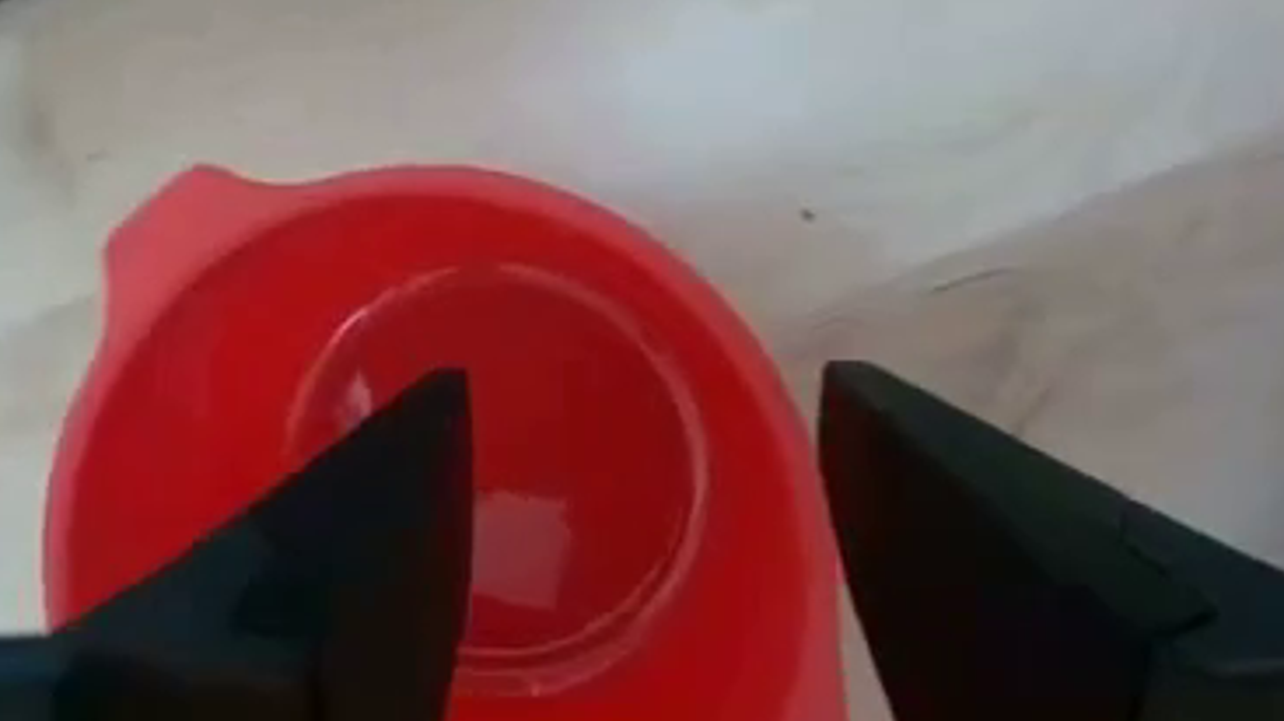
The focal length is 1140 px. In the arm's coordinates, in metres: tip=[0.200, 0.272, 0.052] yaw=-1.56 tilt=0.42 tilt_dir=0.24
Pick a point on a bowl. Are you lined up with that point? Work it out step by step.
Bowl: at (512, 467)
Going straight down, the gripper lands at: (648, 374)
Offset right in the image ≈ -0.020 m
Offset up in the image ≈ -0.014 m
Image right, in the arm's axes = (cos(yaw), sin(yaw)) = (cos(-1.56), sin(-1.56)) = (0.011, -1.000)
Image up, in the arm's axes = (-sin(yaw), cos(yaw)) = (1.000, 0.011)
Move = offset right × image right + offset up × image up = -0.020 × (0.011, -1.000) + (-0.014) × (1.000, 0.011) = (-0.014, 0.020) m
Goal = tip + move = (0.200, 0.272) + (-0.014, 0.020) = (0.186, 0.292) m
Distance to move = √((-0.014)² + 0.020²) = 0.024 m
Lined up (within 0.02 m)? 0.024 ≥ 0.02, so no
